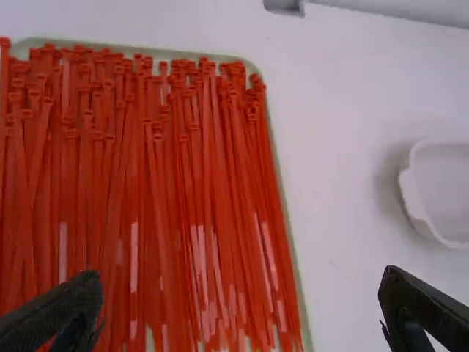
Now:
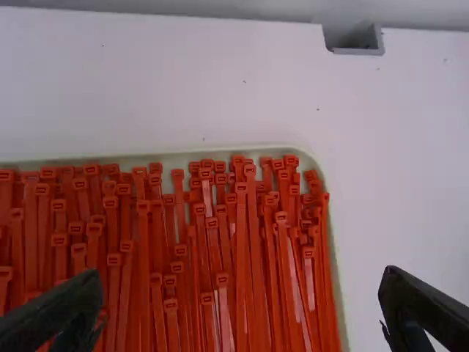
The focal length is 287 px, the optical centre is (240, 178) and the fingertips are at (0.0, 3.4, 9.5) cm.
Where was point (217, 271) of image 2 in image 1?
[190, 122]
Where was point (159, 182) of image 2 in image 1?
[151, 65]
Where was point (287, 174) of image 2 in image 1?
[238, 72]
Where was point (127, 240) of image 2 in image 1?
[129, 93]
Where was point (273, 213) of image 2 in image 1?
[228, 92]
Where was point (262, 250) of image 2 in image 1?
[220, 115]
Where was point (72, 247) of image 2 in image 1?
[93, 93]
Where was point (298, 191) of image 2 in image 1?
[245, 85]
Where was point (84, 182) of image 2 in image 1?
[102, 57]
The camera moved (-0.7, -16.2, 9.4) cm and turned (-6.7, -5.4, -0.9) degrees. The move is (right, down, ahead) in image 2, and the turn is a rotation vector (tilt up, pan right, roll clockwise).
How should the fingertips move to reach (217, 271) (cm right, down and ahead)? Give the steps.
In image 1: (190, 122)
Lens distortion: small
Without the rotation = (190, 122) rotated by (6.7, 5.4, 0.9) degrees = (218, 86)
Parallax in y = 86 - 271 = -185 px
Pixels from centre = 86 - 178 = -92 px
Depth = (focal length * move down - pixels from centre * move ahead) / parallax = (287 * (-16.2) - (-92) * 9.4) / (-185) = (-4649.4 - (-864.8)) / (-185) = -3784.6 / (-185) = 20.5 cm
Right of the camera = (x - centre x) * depth / focal length = (217 - 240) * 20.5 / 287 = -1.6 cm
Down from the camera = (y - centre y) * depth / focal length = (271 - 178) * 20.5 / 287 = 6.6 cm
From the fingertips = (right, down, depth) - fingertips = (-1.6, 6.6, 20.5) - (0.0, 3.4, 9.5) = (-1.6, 3.2, 11.0) cm
Between the fingers? no
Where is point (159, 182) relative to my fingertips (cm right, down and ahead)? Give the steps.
In image 1: (151, 65)
Lens distortion: small
Without the rotation = (151, 65) rotated by (6.7, 5.4, 0.9) degrees = (178, 26)
Parallax in y = 26 - 182 = -156 px
Pixels from centre = 26 - 178 = -152 px
Depth = (focal length * move down - pixels from centre * move ahead) / parallax = (287 * (-16.2) - (-152) * 9.4) / (-156) = (-4649.4 - (-1428.8)) / (-156) = -3220.6 / (-156) = 20.6 cm
Right of the camera = (x - centre x) * depth / focal length = (159 - 240) * 20.6 / 287 = -5.8 cm
Down from the camera = (y - centre y) * depth / focal length = (182 - 178) * 20.6 / 287 = 0.3 cm
From the fingertips = (right, down, depth) - fingertips = (-5.8, 0.3, 20.6) - (0.0, 3.4, 9.5) = (-5.8, -3.1, 11.1) cm
Between the fingers? no
